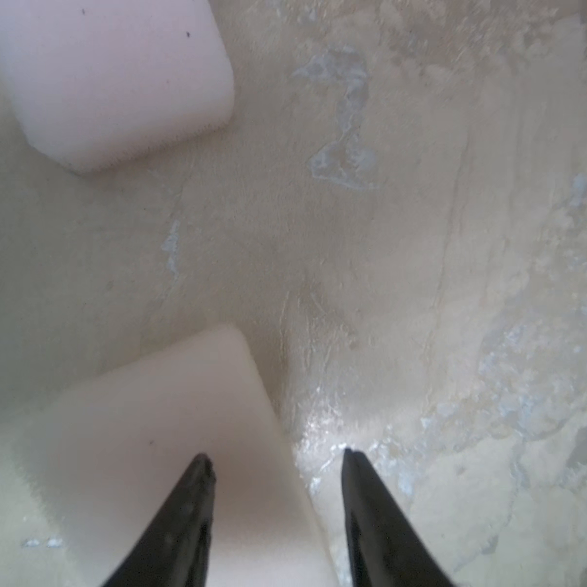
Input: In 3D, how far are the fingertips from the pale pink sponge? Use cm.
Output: 11.9 cm
